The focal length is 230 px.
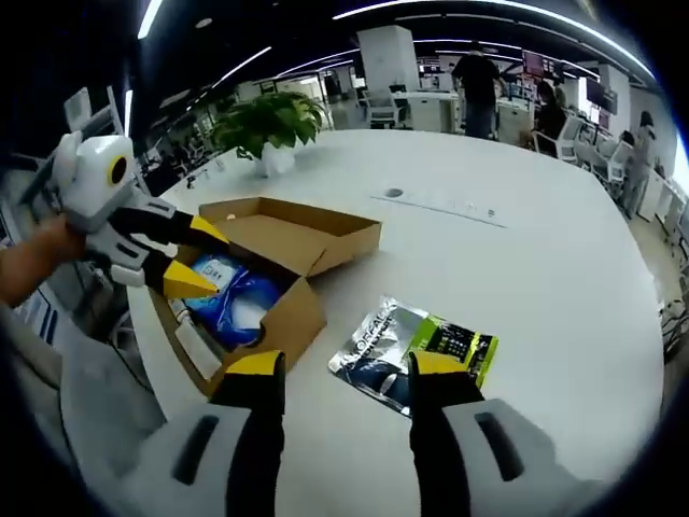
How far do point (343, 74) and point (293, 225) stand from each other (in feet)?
20.487

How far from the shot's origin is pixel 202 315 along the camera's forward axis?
26.8 centimetres

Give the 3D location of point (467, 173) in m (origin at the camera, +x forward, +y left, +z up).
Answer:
(0.499, -0.317, 0.209)

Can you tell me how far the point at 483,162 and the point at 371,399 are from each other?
2.201 feet

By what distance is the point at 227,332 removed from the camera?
22.5 centimetres

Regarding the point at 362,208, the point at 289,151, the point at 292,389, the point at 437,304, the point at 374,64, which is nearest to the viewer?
the point at 292,389

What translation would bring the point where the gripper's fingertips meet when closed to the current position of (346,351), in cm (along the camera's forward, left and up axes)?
(11.5, 1.0, -5.5)

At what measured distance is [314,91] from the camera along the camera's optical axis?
16.614 ft

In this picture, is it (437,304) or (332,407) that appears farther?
(437,304)

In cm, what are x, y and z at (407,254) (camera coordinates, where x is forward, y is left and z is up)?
(33.6, -9.4, 0.0)

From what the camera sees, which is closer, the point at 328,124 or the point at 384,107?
the point at 384,107

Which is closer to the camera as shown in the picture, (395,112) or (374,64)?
(395,112)

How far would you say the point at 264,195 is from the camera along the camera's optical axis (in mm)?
618

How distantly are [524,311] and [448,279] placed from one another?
0.394ft

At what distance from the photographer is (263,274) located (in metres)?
0.280

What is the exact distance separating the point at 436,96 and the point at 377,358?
3.281 meters

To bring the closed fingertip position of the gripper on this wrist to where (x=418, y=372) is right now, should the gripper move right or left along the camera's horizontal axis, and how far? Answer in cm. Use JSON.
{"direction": "right", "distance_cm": 1.8}

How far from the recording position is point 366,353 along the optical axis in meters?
0.235

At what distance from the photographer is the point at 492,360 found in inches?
7.51

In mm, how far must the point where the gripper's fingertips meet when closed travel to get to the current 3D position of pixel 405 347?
126

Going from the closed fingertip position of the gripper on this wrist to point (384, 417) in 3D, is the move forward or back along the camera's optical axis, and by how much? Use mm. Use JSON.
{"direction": "forward", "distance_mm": 51}

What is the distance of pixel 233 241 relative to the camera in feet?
0.980

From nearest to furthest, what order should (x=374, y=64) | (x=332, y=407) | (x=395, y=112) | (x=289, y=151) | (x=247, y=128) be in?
(x=332, y=407) < (x=247, y=128) < (x=289, y=151) < (x=395, y=112) < (x=374, y=64)

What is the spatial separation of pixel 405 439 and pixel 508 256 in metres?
0.293

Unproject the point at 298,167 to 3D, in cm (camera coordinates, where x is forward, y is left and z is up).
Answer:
(73.7, 16.2, 30.3)

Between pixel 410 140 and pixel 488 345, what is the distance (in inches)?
30.87

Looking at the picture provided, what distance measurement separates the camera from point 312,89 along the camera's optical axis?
5.040m
